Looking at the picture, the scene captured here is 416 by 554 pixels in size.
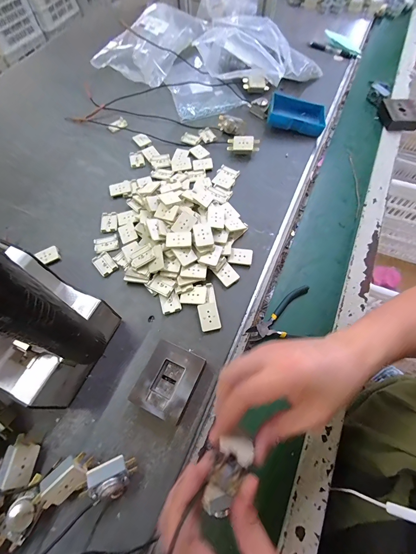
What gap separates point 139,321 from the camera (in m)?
0.381

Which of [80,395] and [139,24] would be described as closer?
[80,395]

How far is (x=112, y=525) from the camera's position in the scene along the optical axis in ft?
0.909

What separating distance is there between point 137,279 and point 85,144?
345mm

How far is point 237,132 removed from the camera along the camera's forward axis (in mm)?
533

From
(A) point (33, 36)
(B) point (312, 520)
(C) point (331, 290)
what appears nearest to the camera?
(B) point (312, 520)

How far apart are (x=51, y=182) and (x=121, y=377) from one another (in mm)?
391

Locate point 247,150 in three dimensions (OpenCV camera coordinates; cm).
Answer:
(7.5, -24.0, 50.1)

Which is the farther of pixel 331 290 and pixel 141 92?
pixel 141 92

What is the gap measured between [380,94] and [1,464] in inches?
37.74

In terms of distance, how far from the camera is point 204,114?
0.568m

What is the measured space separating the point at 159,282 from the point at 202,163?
10.13 inches

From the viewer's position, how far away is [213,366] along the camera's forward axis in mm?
351

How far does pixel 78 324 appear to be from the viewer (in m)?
0.211

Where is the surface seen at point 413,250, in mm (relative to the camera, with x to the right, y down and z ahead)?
(679, -88, 874)

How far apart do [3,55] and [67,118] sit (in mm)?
1535

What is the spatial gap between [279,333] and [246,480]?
22.2 centimetres

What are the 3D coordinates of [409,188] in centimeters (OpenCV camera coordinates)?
(54.2, -23.9, 71.3)

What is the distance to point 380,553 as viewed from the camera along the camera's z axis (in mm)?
275

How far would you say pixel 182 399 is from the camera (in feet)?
1.026

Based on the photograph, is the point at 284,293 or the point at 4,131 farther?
the point at 4,131

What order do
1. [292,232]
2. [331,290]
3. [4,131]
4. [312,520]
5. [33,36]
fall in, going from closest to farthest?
[312,520] < [331,290] < [292,232] < [4,131] < [33,36]

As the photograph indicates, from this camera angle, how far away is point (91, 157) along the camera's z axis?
530mm
